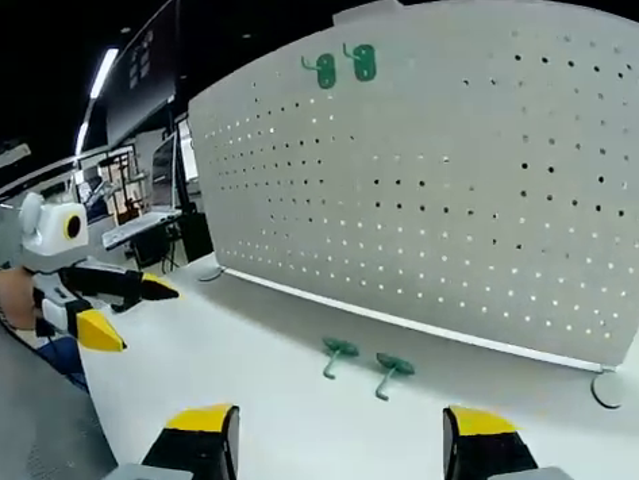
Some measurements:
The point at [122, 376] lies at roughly 28.9 centimetres from the camera.
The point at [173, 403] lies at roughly 24.8 centimetres from the camera.
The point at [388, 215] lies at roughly 31.0 centimetres from the camera.
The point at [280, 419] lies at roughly 22.5 centimetres from the camera.
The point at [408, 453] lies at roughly 17.3 centimetres from the camera.
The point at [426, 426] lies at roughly 19.5 centimetres from the camera.
